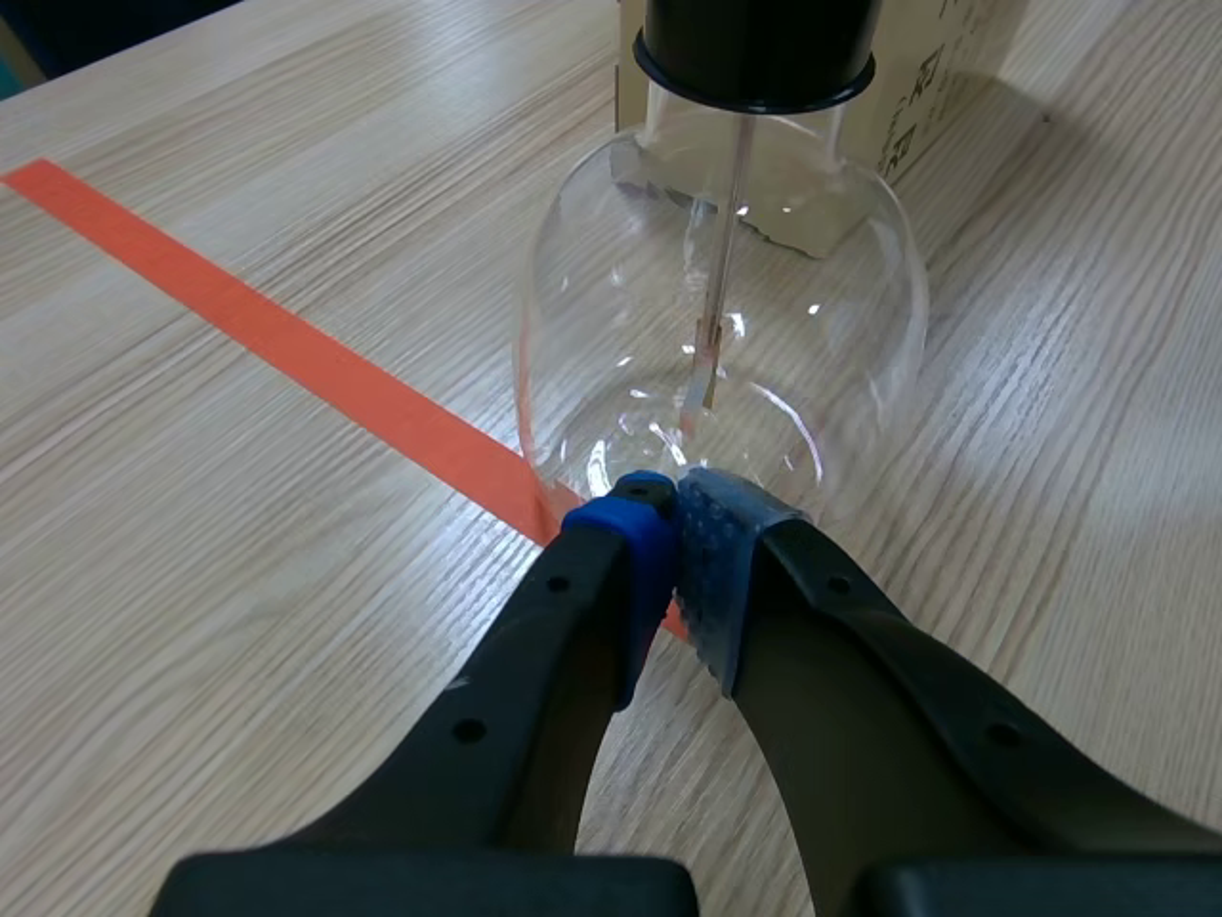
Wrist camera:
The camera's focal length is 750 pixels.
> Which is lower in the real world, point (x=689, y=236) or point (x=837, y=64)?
Point (x=689, y=236)
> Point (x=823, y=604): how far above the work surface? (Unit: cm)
Approx. 9 cm
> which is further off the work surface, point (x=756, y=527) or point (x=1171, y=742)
Point (x=756, y=527)
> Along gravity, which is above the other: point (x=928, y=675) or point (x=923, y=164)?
Point (x=928, y=675)
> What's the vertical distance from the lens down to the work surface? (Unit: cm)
Approx. 17 cm
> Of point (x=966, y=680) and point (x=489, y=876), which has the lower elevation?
Point (x=966, y=680)
